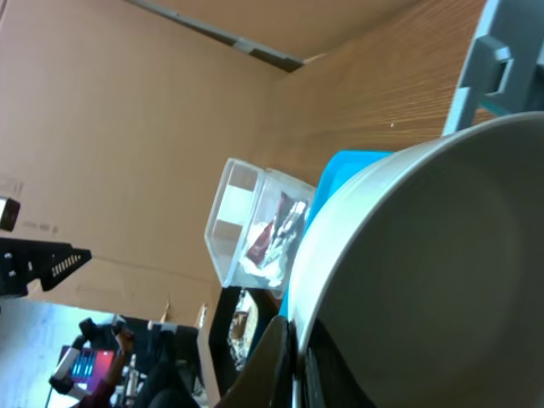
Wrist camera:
What's the distance to the cardboard wall at (108, 113) from the camera position? No need to be exact.
1.01 metres

Which of the two, the bowl at (482, 249) or pixel (455, 68), is further from the camera?
pixel (455, 68)

How far is pixel (408, 78) from where the picture was taken? No need to be exact.
0.42 metres

Of the two, pixel (168, 286) and pixel (298, 211), which one is farther back?
pixel (168, 286)

Give the depth of pixel (27, 37) relative to the camera. No need to be exact.
0.94 metres

Q: distance between the bowl at (482, 249) and the cardboard wall at (108, 113)? No need to be exact.
1.05 metres

Quick one: depth of pixel (159, 124)? No need to be exact.
1.05 metres

